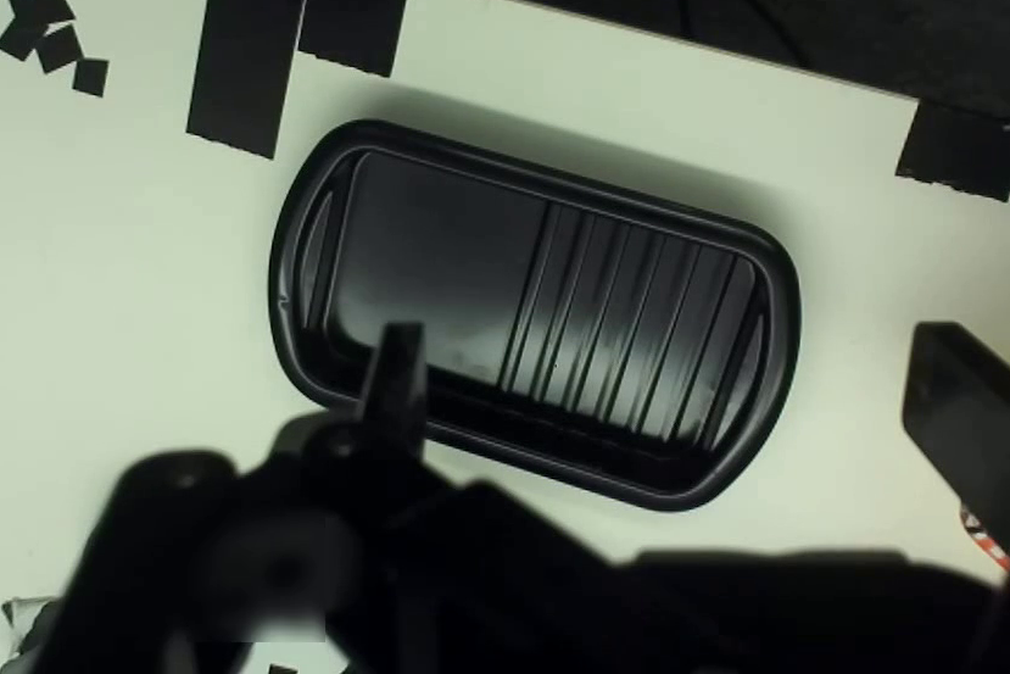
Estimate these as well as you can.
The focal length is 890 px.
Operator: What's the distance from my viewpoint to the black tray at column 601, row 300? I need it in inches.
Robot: 17.6 inches
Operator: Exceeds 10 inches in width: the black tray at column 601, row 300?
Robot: no
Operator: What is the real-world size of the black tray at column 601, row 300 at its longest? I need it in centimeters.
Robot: 25.6 centimeters
